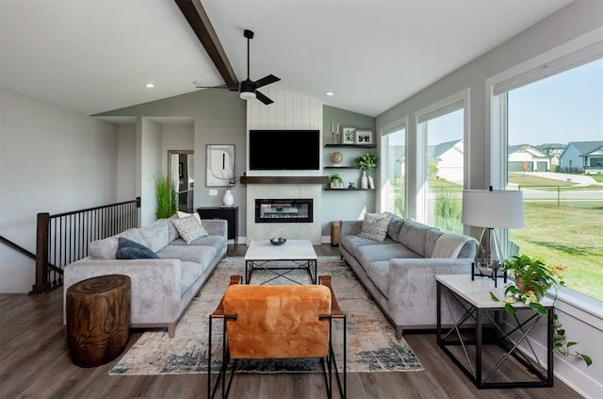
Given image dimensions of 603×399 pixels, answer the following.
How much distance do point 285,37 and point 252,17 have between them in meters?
0.51

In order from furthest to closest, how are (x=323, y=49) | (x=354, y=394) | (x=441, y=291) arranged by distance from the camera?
1. (x=323, y=49)
2. (x=441, y=291)
3. (x=354, y=394)

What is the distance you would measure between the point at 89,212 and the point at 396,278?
648 centimetres

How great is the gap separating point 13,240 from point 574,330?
6.72 metres

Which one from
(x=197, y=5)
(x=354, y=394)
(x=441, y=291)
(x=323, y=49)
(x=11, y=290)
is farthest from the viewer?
(x=11, y=290)

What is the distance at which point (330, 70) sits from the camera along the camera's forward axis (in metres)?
4.64

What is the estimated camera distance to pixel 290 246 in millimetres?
4297

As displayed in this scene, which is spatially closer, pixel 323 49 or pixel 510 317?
pixel 510 317

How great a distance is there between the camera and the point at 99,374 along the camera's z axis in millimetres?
2170

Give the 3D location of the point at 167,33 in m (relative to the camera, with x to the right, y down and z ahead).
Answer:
(-1.72, -2.13, 3.95)

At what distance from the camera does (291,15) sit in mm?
3299

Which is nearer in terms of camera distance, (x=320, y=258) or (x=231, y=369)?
(x=231, y=369)

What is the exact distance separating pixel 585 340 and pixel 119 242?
3857 millimetres

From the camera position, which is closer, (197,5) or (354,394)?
(354,394)

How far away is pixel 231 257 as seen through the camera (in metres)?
5.50

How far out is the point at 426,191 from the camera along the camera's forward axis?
4605 mm

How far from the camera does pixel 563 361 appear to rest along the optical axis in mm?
2133

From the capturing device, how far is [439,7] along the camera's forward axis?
2.58 metres

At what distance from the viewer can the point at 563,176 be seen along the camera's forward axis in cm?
239

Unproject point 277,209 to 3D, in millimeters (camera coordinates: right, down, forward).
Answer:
(-509, 220, 6516)

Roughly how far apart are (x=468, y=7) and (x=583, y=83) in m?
1.02

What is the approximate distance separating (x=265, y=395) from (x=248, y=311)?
63 centimetres

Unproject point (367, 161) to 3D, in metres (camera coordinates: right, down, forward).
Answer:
(1.41, -0.80, 6.54)
